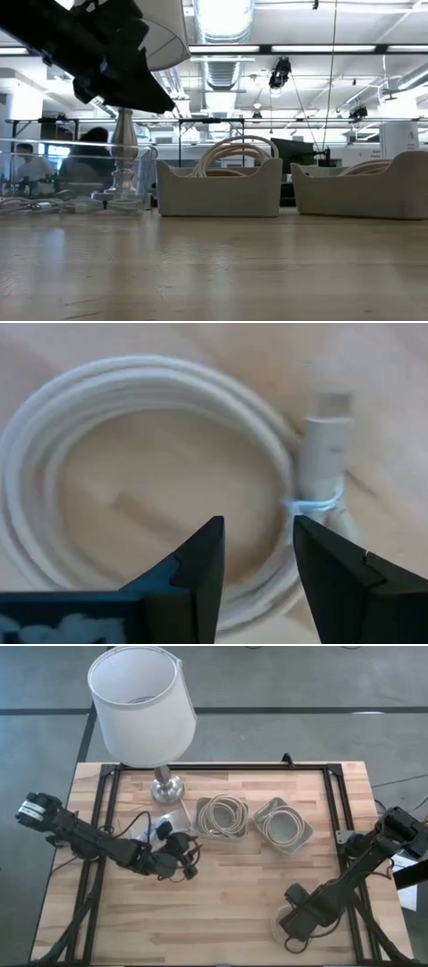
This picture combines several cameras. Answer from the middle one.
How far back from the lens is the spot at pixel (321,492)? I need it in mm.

121

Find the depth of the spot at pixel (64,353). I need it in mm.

126

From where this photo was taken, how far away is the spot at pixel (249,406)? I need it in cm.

11.7

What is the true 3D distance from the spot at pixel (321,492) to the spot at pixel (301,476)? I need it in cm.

1.1

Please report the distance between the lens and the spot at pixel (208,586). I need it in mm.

74

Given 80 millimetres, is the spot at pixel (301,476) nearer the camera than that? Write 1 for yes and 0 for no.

0

